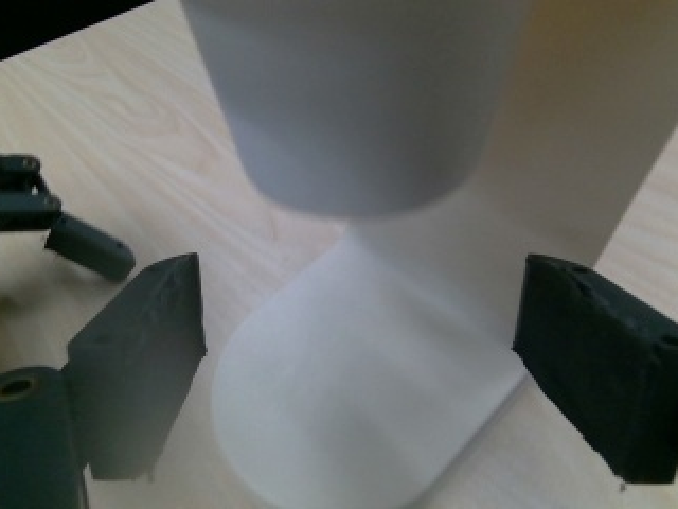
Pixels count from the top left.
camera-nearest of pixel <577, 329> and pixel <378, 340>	pixel <577, 329>
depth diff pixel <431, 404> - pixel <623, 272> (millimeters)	-45
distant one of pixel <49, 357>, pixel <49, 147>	pixel <49, 147>
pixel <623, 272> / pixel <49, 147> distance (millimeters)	368
